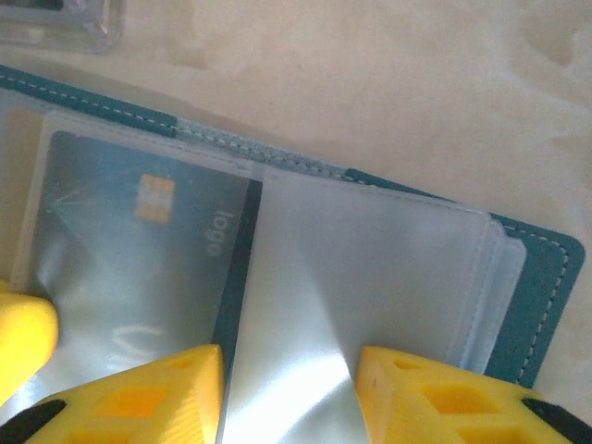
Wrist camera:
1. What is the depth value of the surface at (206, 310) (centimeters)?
9.1 centimeters
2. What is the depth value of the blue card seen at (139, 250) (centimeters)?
9.0 centimeters
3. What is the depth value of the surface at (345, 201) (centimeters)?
8.3 centimeters
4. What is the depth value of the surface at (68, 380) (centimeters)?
9.7 centimeters
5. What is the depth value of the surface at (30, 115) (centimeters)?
9.2 centimeters
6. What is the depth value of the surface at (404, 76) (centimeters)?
8.7 centimeters
